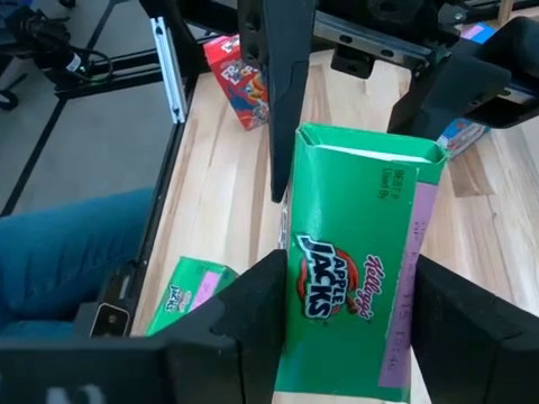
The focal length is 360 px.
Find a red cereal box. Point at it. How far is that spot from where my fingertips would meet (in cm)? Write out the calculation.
Where the fingertips would meet: pixel (343, 267), depth ≈ 10.9 cm
Red cereal box: pixel (239, 77), depth ≈ 45.8 cm
Forward = object depth - fingertip depth = 45.8 - 10.9 = 34.9 cm
Right of the fingertips ≈ -9.7 cm
Down from the fingertips ≈ -18.0 cm
Distance = sqrt(forward^2 + right^2 + down^2) = sqrt(34.9^2 + (-9.7)^2 + (-18.0)^2) = 40.4 cm
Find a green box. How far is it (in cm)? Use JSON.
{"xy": [201, 278], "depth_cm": 28.2}
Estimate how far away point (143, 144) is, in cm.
187.5
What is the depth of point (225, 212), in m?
0.466
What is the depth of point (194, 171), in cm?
51.6
